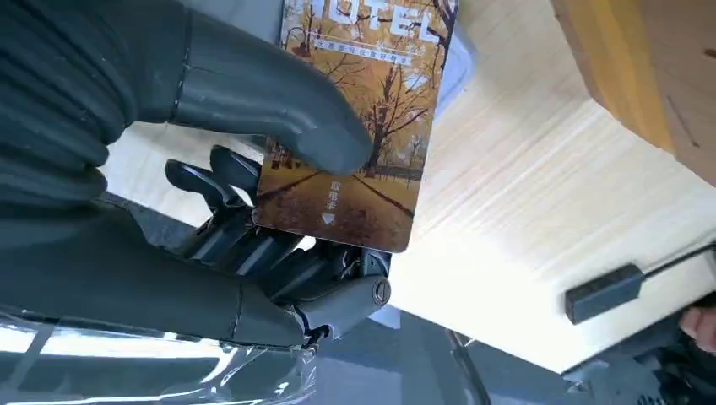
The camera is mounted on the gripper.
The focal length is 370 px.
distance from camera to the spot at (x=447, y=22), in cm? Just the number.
12.2

